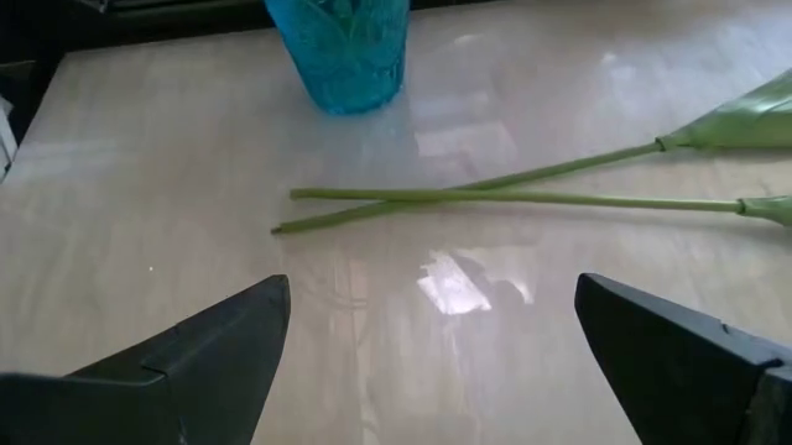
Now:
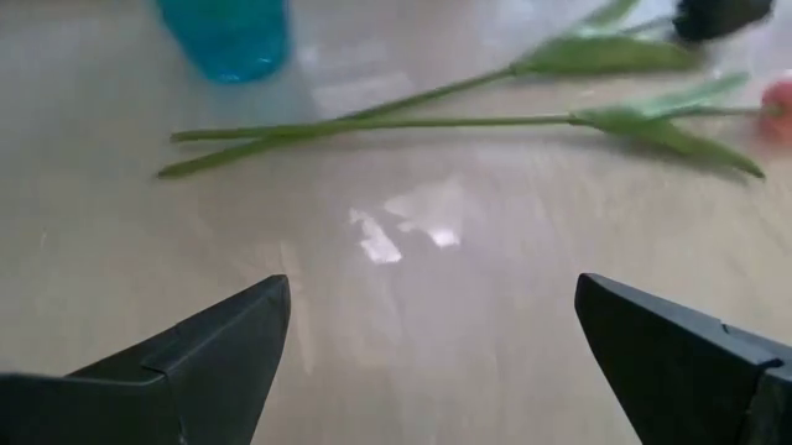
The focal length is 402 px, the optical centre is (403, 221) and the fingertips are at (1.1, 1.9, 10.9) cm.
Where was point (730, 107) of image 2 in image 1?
out of view
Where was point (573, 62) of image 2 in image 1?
[740, 139]
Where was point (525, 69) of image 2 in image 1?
[677, 145]
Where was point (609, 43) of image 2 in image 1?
[787, 120]
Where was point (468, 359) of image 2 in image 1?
out of view
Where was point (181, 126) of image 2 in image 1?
[299, 181]
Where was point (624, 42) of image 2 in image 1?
out of view
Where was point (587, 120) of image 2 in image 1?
[764, 211]
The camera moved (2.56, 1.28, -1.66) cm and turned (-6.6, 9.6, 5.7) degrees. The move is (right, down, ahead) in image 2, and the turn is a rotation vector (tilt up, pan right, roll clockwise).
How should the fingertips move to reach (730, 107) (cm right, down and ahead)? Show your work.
In image 1: out of view, so can't triangulate
Depth by eye ≈ 22.5 cm
Right of the camera ≈ 18.6 cm
Down from the camera ≈ -6.5 cm
From the fingertips = (right, down, depth) - fingertips = (18.6, -6.5, 22.5) - (1.1, 1.9, 10.9) = (17.5, -8.4, 11.6) cm
Between the fingers? no
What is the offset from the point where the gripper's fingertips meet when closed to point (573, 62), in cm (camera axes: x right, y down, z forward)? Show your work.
In image 1: (740, 139)
Lens distortion: small
Without the rotation = (740, 139) rotated by (6.6, -9.6, -5.7) degrees = (636, 74)
Shift in x = 636 - 573 = 63 px
Pixels from centre = 636 - 403 = 233 px
Depth = (focal length * move right - pixels from centre * move ahead) / shift = (402 * 2.56 - 233 * (-1.66)) / 63 = (1029.12 - (-386.78)) / 63 = 1415.9 / 63 = 22.5 cm
Right of the camera = (x - centre x) * depth / focal length = (573 - 403) * 22.5 / 402 = 9.5 cm
Down from the camera = (y - centre y) * depth / focal length = (62 - 221) * 22.5 / 402 = -8.9 cm
From the fingertips = (right, down, depth) - fingertips = (9.5, -8.9, 22.5) - (1.1, 1.9, 10.9) = (8.4, -10.8, 11.6) cm
Between the fingers? no
